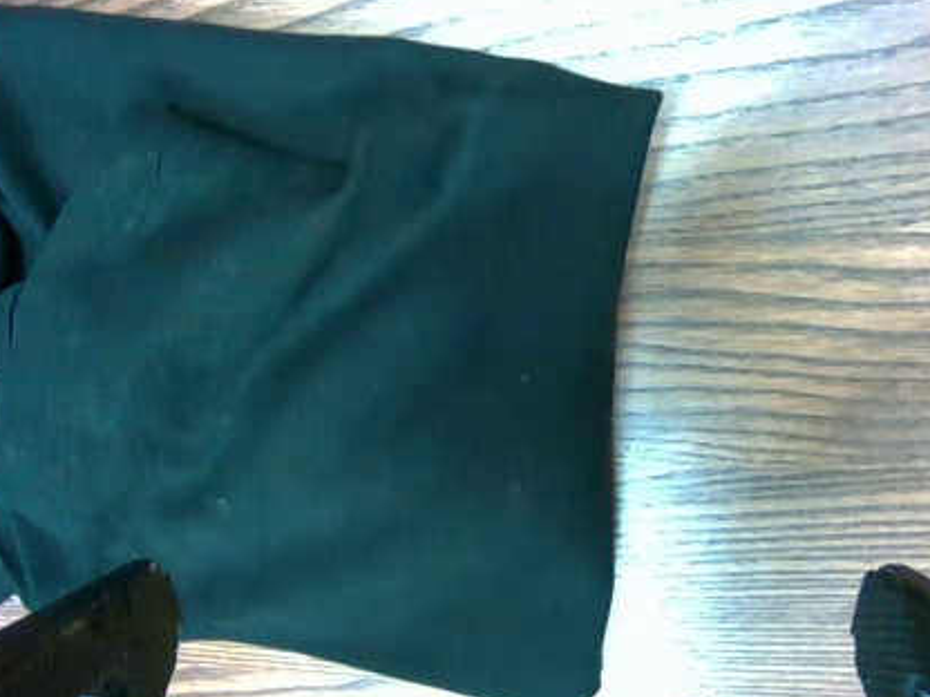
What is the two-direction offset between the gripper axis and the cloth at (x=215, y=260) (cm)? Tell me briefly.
9 centimetres left and 0 centimetres up should do it.

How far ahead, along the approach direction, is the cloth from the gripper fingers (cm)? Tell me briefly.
14 centimetres from the fingertips.

